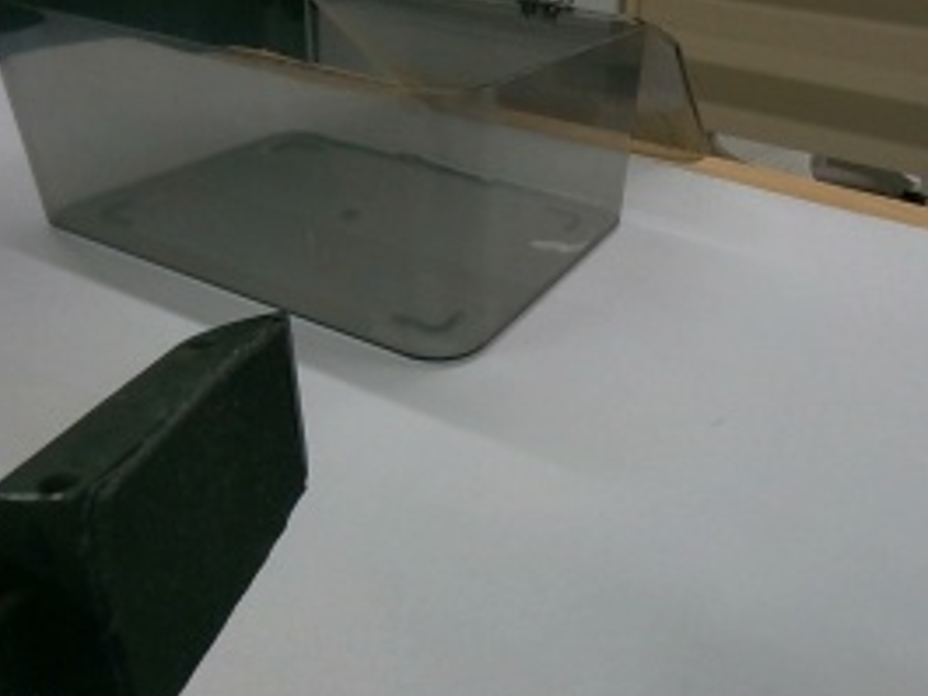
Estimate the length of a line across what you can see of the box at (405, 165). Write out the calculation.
Real size ≈ 25.9 cm
Edges: (8, 94), (621, 205)
Apparent size = √((621 - 8)² + (205 - 94)²) = 623 px
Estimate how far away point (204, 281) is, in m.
0.30
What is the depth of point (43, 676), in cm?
6.0
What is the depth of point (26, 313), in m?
0.28
